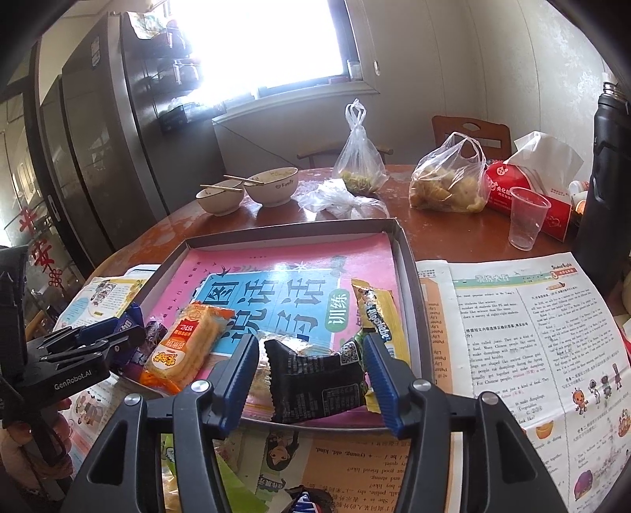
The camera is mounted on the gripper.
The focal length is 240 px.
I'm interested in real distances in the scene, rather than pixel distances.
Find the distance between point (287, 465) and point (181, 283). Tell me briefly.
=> Around 25.6 cm.
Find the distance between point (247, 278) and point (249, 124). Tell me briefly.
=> Around 121.2 cm.
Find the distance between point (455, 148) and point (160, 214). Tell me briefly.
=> Around 99.7 cm.
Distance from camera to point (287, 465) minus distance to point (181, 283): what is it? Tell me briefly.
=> Around -16.5 cm, I think.
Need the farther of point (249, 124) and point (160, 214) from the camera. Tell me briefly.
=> Point (249, 124) is more distant.
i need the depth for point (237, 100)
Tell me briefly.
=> 103.9 cm.
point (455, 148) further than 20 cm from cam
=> Yes.
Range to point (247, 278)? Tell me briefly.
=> Approximately 27.5 cm.
